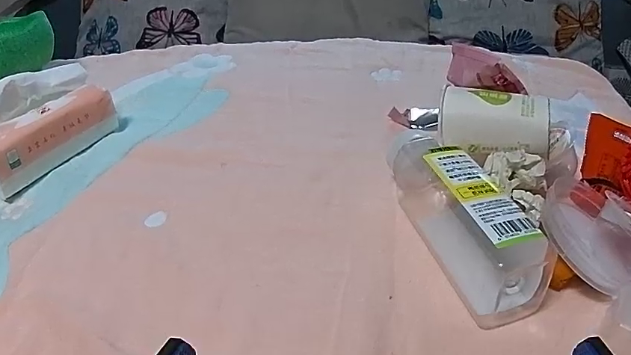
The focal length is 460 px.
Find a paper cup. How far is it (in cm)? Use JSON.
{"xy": [483, 121], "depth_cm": 32.5}
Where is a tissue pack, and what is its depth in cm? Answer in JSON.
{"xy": [17, 152], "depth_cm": 33.4}
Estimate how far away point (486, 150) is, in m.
0.328
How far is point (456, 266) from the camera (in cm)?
29.7
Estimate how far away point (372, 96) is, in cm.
51.2
